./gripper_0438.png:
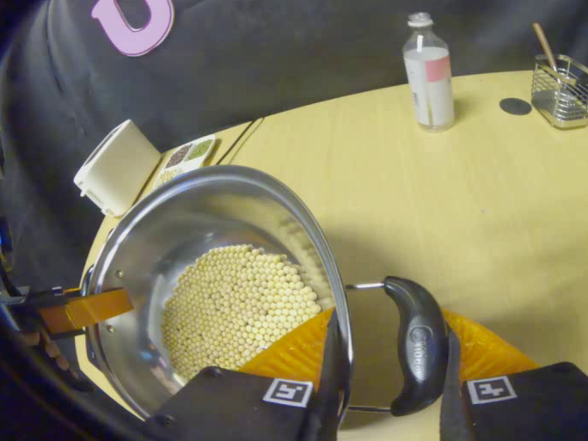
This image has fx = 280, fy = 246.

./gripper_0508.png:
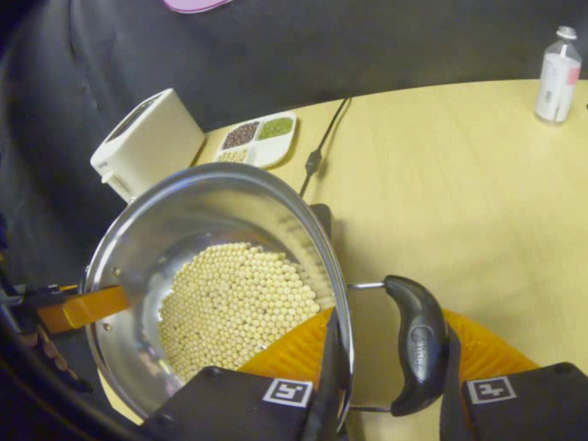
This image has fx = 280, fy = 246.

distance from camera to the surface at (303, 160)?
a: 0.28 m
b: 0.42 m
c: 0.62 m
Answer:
b
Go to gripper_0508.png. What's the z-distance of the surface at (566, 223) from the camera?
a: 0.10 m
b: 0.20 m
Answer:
b
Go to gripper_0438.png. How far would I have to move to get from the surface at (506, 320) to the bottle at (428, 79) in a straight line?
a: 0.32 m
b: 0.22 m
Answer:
a
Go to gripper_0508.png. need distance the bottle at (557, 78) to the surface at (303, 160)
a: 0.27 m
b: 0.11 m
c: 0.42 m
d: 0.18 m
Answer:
c
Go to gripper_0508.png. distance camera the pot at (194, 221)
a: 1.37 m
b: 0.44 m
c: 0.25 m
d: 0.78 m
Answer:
c
